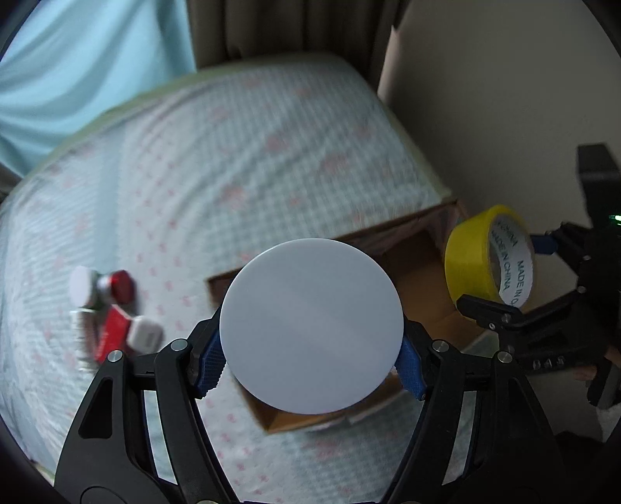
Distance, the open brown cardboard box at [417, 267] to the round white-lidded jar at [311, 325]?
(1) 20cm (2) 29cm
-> (2)
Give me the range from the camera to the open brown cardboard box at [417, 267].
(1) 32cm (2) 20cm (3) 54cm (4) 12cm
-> (1)
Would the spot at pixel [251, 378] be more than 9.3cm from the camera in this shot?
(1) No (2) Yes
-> (1)
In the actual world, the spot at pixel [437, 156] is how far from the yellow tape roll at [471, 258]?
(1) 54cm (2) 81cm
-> (1)
